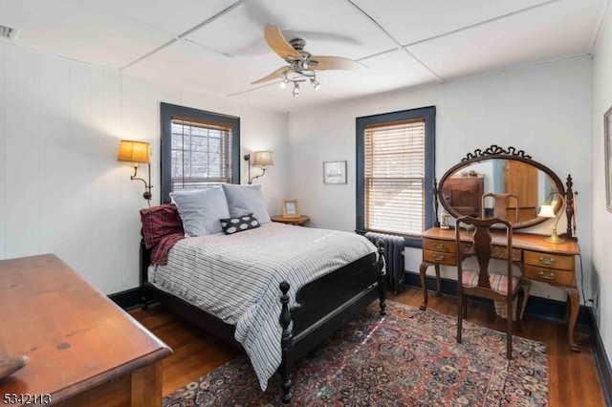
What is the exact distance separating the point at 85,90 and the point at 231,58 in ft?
4.72

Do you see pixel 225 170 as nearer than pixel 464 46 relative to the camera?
No

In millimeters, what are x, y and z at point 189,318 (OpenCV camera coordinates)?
(-978, 970, 2633)

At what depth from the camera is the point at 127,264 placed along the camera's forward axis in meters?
3.27

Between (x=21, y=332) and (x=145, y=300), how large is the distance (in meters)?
2.58

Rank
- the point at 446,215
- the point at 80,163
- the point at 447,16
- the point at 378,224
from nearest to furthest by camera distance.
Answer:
the point at 447,16 < the point at 80,163 < the point at 446,215 < the point at 378,224

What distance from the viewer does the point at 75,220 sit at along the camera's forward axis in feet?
9.53

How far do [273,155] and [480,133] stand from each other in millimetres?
2759

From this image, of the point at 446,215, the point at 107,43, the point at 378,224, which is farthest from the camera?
the point at 378,224

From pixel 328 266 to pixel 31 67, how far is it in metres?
2.96

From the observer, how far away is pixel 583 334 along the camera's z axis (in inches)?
103

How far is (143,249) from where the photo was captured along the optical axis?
322 centimetres

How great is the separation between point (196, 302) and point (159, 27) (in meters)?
2.06

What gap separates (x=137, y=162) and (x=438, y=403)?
3.21 m

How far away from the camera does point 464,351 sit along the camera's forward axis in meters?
2.41

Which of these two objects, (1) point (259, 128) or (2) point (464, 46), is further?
(1) point (259, 128)

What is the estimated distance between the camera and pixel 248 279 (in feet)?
7.06

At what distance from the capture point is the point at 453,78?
3.31 metres

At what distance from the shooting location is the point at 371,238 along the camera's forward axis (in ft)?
12.8

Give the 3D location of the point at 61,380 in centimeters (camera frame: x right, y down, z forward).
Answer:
(-55, 40, 71)

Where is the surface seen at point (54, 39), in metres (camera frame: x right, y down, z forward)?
(-1.93, -1.26, 2.41)

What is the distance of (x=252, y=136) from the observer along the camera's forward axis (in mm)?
4449

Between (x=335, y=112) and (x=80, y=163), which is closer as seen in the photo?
(x=80, y=163)
